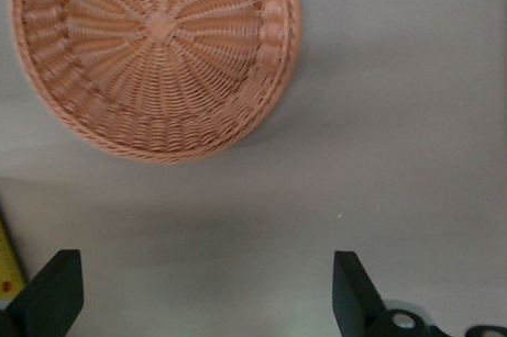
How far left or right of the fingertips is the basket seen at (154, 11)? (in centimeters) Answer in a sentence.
Compared with the fingertips, the basket seen at (154, 11) sits off to the side by 8.2 centimetres to the left.

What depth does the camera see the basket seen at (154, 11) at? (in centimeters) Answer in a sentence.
Seen from the camera, the basket seen at (154, 11) lies at a depth of 46.4 centimetres.

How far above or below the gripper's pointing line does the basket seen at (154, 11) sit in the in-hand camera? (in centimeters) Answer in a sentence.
On the wrist cam picture, the basket seen at (154, 11) is away from where the fingers aim, vertically, by 12.0 centimetres up.

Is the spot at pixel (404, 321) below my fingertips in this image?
Yes.

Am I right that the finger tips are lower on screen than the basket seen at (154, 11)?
Yes.

